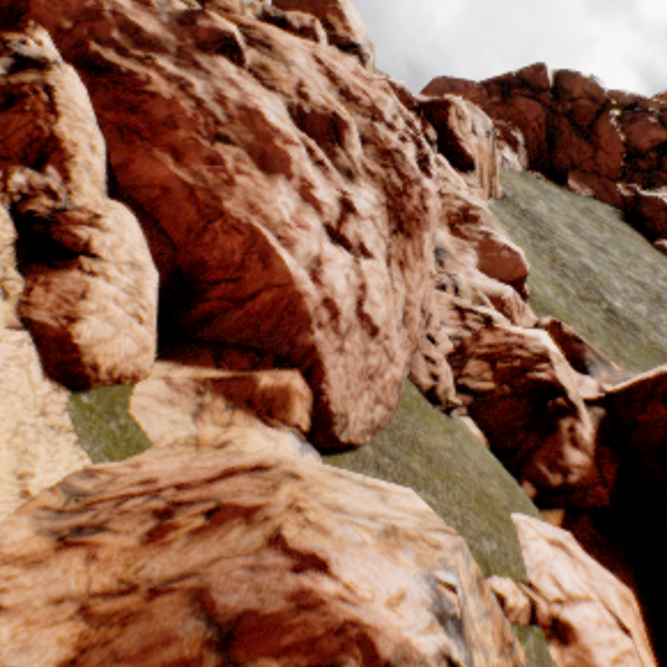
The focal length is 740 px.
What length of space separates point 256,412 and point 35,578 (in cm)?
397

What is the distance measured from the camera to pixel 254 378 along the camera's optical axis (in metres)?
9.48

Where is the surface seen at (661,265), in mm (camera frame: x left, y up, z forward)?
(-24491, 5019, 51915)

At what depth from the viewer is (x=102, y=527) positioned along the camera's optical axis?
6.13 m

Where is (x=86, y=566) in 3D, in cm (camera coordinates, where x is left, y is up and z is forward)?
(164, -154, 573)

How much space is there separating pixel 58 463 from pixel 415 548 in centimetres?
351

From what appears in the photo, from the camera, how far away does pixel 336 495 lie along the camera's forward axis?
5.92 metres

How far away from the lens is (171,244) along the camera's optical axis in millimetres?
10030

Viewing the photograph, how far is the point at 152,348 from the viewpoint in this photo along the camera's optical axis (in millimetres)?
9062

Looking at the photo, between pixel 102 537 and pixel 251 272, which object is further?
pixel 251 272

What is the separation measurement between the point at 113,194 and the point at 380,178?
439 cm

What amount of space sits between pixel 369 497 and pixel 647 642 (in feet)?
26.7

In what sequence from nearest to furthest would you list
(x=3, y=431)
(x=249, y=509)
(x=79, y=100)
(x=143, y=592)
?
(x=143, y=592) < (x=249, y=509) < (x=3, y=431) < (x=79, y=100)

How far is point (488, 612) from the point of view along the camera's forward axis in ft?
18.9

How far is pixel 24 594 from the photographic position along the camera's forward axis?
18.1ft

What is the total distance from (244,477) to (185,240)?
474cm

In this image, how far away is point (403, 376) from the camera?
40.1ft

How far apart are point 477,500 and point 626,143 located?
70.2 metres

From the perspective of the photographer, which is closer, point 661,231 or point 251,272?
point 251,272

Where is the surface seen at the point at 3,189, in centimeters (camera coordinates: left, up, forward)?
(370, 171, 890)

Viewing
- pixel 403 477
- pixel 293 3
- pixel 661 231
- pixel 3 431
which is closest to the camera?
pixel 3 431

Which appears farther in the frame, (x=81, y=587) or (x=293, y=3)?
(x=293, y=3)

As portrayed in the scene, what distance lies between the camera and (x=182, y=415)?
347 inches
